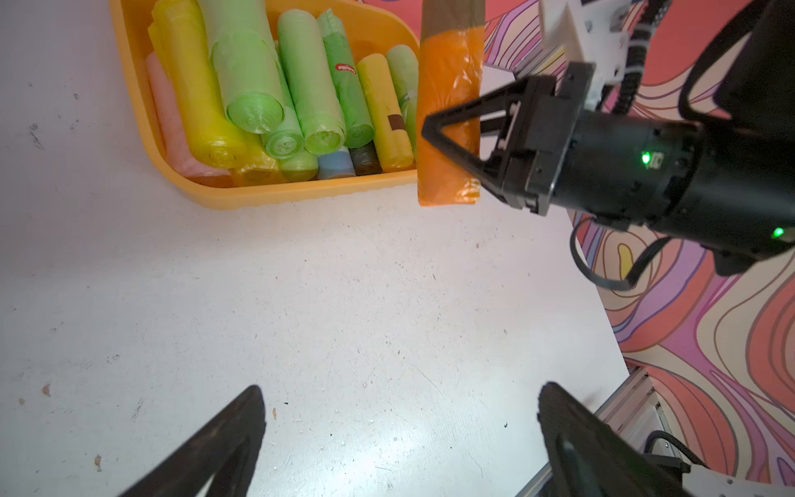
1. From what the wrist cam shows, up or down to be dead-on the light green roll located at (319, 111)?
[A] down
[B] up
[B]
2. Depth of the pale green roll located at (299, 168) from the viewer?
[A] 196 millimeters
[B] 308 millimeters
[B]
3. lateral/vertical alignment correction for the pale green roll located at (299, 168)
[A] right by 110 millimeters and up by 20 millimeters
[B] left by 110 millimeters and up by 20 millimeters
[B]
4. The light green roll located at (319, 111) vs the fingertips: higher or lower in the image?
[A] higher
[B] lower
[A]
